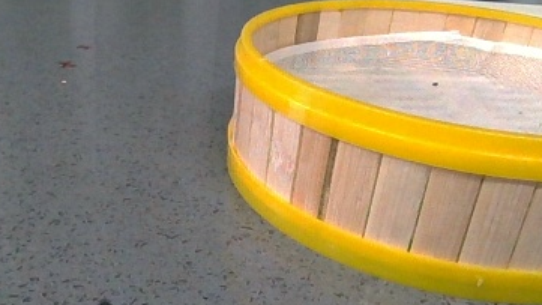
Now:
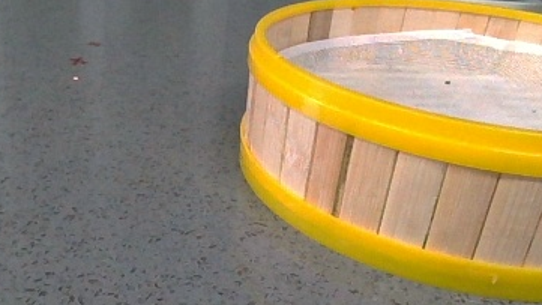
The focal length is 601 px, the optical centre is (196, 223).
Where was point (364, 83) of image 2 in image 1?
[351, 85]
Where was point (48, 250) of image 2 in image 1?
[33, 255]
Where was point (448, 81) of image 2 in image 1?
[435, 83]
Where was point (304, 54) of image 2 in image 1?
[291, 57]
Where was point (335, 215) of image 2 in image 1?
[321, 218]
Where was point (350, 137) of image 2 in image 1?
[334, 140]
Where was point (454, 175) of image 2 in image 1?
[437, 177]
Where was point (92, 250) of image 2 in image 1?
[77, 255]
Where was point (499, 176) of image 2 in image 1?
[482, 179]
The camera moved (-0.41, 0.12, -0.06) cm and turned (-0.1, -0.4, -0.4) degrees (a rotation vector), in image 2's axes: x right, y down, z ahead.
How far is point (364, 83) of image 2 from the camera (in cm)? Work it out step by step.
In image 1: (351, 85)
Lens distortion: small
Corrected for the turn = (351, 85) rotated by (0.1, 0.4, 0.4) degrees = (357, 85)
Disparity in x = 357 - 364 = -7 px, too small to triangulate
Depth: about 35.5 cm
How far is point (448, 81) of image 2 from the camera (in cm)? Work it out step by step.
In image 1: (435, 83)
Lens distortion: small
Corrected for the turn = (435, 83) rotated by (0.1, 0.4, 0.4) degrees = (441, 83)
Disparity in x = 441 - 448 = -7 px, too small to triangulate
Depth: about 36.8 cm
